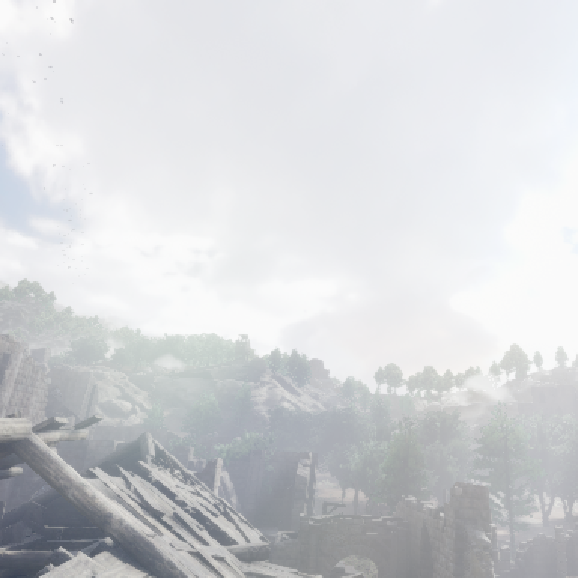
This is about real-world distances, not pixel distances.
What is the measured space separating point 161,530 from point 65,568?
3943mm

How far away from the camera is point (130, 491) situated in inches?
483

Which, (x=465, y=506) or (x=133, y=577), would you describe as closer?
(x=133, y=577)

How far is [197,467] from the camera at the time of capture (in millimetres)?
44790

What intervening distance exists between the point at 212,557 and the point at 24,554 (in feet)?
18.6

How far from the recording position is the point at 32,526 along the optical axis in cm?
1716

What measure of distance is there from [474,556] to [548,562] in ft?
61.9

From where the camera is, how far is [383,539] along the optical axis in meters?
24.5

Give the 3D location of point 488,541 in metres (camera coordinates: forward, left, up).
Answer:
(16.08, -7.01, -8.77)

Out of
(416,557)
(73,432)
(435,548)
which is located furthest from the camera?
(416,557)

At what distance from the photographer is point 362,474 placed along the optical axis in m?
55.7

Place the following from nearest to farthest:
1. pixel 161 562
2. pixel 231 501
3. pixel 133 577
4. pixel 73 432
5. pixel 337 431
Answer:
pixel 133 577
pixel 161 562
pixel 73 432
pixel 231 501
pixel 337 431

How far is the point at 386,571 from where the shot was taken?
2396 cm

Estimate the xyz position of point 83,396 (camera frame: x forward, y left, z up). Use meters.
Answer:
(62.01, 23.32, -12.75)

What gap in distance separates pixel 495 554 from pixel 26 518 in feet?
61.5

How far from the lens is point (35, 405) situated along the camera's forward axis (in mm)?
38524

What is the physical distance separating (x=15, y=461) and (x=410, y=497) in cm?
2007

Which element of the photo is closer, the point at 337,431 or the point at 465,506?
the point at 465,506

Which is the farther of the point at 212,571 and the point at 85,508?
the point at 212,571

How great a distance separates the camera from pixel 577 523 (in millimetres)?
30012

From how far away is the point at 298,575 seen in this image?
553 inches

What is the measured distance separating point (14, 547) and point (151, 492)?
4.95 metres

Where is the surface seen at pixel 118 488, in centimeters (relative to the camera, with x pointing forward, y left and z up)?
(1194, 372, -456)
